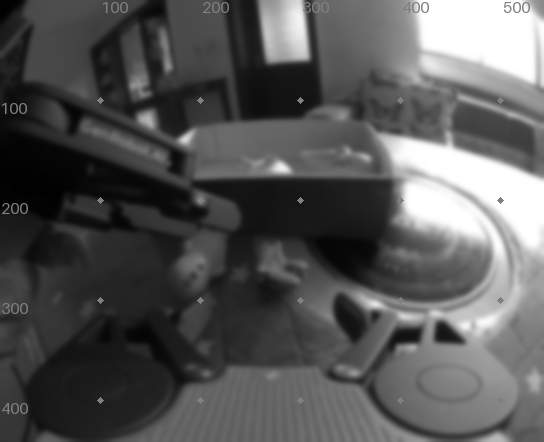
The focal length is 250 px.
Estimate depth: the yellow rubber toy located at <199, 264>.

0.187 meters

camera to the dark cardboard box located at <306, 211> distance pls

0.227 meters

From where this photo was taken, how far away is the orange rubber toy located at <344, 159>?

0.240 meters

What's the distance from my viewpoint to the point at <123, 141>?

0.069 meters

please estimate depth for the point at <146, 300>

0.204 meters

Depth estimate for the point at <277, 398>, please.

0.047 meters

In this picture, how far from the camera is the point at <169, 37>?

1.999 meters

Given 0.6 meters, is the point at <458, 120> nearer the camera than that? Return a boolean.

false

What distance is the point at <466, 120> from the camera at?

1.191 meters

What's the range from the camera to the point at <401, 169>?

0.356 meters

